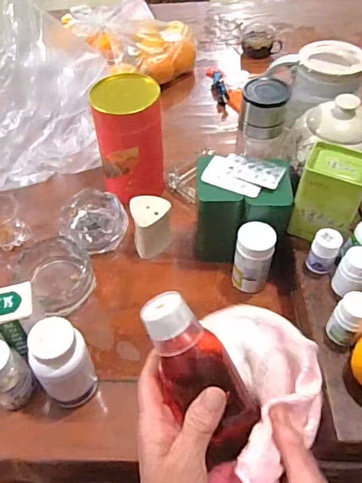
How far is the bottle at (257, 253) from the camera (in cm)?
62.6
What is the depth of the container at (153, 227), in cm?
69.1
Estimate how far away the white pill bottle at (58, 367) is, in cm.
53.5
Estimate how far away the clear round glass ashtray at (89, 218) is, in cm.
74.4
